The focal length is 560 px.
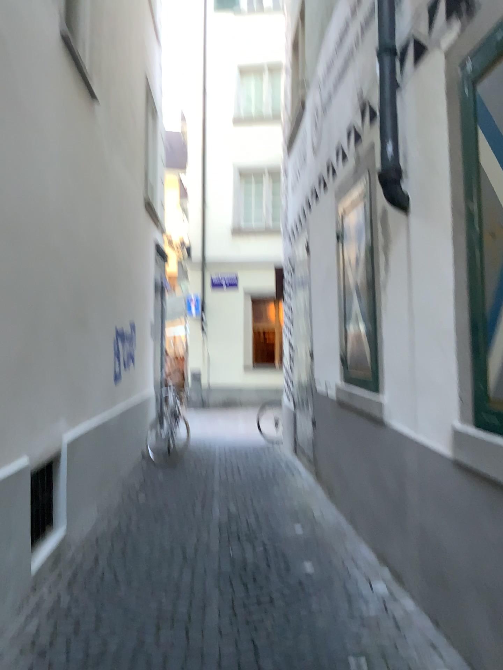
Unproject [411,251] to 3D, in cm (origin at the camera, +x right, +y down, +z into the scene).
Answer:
(87, -41, 300)

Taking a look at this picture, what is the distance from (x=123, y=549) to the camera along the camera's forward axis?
383 centimetres

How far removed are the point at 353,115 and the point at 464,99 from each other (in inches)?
73.0

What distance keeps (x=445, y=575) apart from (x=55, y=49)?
3857 millimetres

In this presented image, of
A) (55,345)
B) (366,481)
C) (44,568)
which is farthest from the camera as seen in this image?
(366,481)

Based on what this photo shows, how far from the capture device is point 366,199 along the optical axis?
3785 mm

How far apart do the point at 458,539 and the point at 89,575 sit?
84.7 inches

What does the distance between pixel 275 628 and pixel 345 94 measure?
3.67 metres

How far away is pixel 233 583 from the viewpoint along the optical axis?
3.34 metres

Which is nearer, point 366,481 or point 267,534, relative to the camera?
point 366,481

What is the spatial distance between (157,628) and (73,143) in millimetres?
3268

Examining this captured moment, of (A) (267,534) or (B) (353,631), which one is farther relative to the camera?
(A) (267,534)

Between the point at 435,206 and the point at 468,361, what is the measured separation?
30.7 inches

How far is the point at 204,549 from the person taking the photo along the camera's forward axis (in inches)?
155

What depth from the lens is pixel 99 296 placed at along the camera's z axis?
4.99 meters

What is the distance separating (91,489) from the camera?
443 centimetres

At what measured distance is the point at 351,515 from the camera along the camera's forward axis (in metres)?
4.32

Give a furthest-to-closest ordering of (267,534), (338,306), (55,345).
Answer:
(338,306) → (267,534) → (55,345)

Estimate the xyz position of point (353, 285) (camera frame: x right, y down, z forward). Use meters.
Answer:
(0.78, -0.32, 4.22)

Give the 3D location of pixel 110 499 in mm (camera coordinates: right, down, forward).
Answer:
(-1239, 1520, 4918)

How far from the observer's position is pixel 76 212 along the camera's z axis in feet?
13.6

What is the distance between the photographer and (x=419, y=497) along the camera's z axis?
289 centimetres

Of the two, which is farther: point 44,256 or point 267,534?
point 267,534
